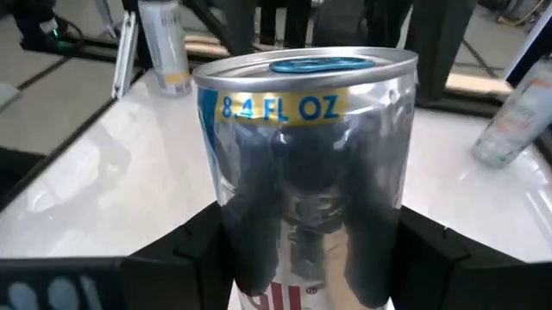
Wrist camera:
camera distance: point <74, 41> less than point <161, 22>? Reply YES or NO.
Answer: NO.
camera distance: the slim can at <306, 164> less than point <159, 65>? Reply YES or NO.
Answer: YES.
camera distance: point <89, 197> less than point <440, 265>? Reply YES or NO.
Answer: NO.
How far is point <409, 94> from me, looking through this camera?
Answer: Roughly 2.5 inches.
Checking: how far is point <218, 100> from my camera right now?
Answer: About 2.5 inches.
What distance is there between point <74, 41> and the slim can at <306, 164>?
Answer: ~29.6 inches
